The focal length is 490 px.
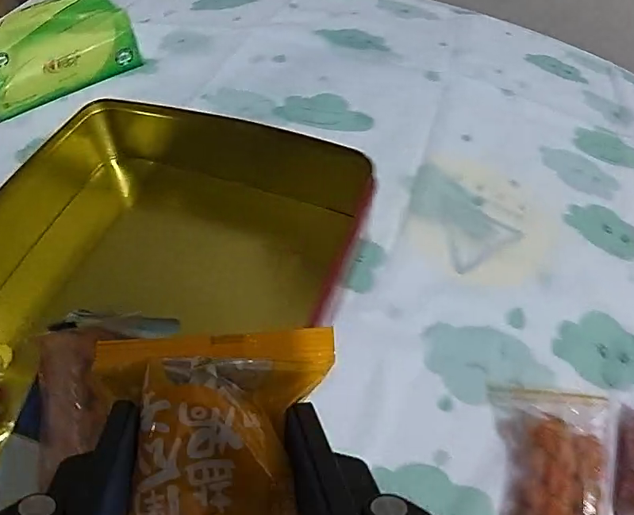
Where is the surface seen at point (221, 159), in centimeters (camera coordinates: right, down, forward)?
(-5.2, -5.6, 26.8)

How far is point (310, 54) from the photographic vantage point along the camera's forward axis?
0.38 meters

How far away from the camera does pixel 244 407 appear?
0.11 meters

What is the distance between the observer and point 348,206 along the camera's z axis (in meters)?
0.26

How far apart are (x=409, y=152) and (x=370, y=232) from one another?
0.250 feet

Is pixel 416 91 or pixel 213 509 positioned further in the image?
pixel 416 91

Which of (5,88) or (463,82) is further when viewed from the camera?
(463,82)

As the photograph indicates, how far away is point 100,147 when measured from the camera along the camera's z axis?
27.4cm

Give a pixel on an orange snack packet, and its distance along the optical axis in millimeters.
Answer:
[213,451], 95 millimeters

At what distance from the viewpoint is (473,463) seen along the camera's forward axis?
192 mm

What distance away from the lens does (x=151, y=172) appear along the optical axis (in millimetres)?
285

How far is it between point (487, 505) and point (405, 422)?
0.05 m

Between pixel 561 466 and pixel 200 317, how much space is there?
7.10 inches

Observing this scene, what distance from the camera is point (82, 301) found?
0.754ft

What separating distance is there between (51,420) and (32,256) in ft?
0.40

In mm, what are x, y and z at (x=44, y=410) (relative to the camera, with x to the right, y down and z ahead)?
(-103, 60, 160)

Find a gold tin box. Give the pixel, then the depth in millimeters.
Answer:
(220, 150), 263 millimeters

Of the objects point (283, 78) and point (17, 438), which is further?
point (283, 78)

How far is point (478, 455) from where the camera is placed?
19.4cm
